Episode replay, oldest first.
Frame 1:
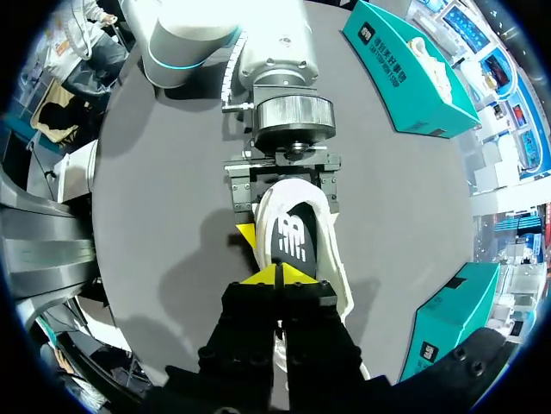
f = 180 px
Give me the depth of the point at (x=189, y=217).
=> 0.234 m
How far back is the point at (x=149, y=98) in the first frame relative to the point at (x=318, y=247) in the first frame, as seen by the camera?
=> 0.048 m
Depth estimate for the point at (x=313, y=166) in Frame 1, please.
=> 0.215 m
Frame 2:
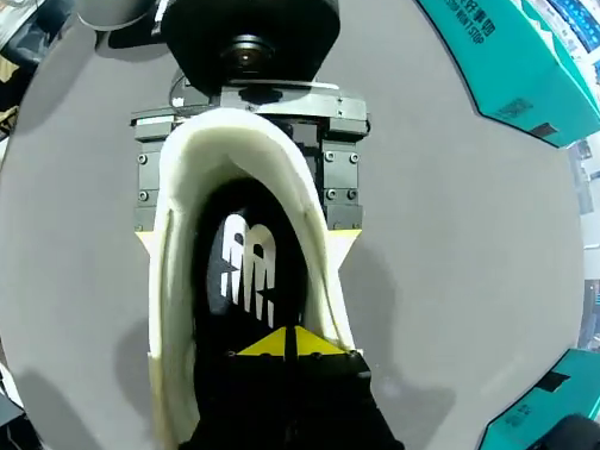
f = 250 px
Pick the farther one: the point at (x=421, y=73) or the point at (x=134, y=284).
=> The point at (x=421, y=73)
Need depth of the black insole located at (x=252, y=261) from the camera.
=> 0.131 m
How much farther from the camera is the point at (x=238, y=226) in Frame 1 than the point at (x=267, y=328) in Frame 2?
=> 0.062 m
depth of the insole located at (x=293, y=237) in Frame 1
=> 0.205 m
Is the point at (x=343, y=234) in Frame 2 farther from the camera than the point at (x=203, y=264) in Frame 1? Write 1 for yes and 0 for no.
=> 0
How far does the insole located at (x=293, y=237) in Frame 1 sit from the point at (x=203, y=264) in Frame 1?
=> 0.132 m
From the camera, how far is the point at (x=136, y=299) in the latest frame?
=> 0.155 m
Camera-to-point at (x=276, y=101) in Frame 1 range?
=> 0.121 m
